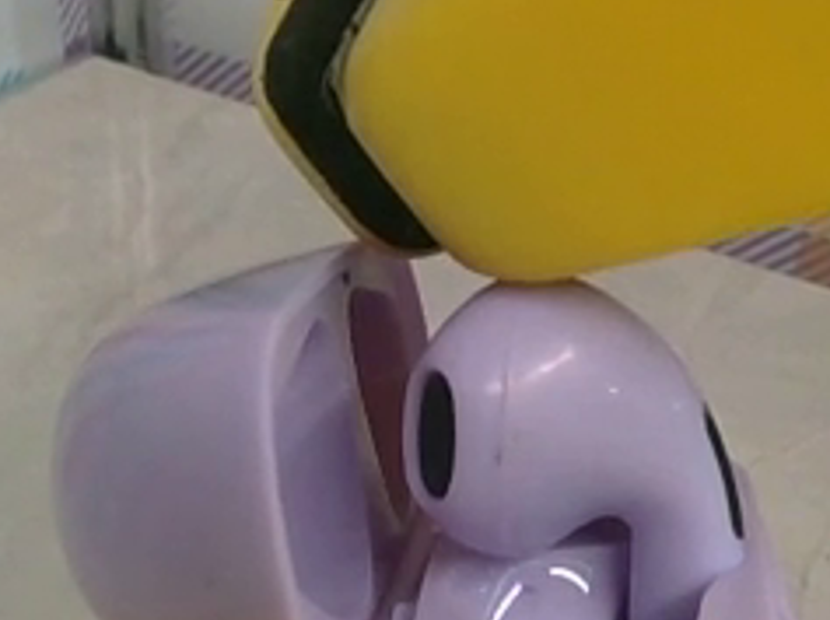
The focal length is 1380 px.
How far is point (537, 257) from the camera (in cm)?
7.2
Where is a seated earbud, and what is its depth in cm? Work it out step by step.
Position in the image: (558, 422)
Endpoints: (427, 348), (742, 558)
Size in the image = sqrt((742 - 427)^2 + (558 - 348)^2) = 379 px
Real size ≈ 1.9 cm
Depth = focal length * real size / size in the image = 1380 * 1.9 / 379 = 6.9 cm
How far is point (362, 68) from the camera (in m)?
0.07
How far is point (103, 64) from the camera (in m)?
0.85
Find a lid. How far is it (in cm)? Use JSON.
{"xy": [232, 485], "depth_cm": 6.0}
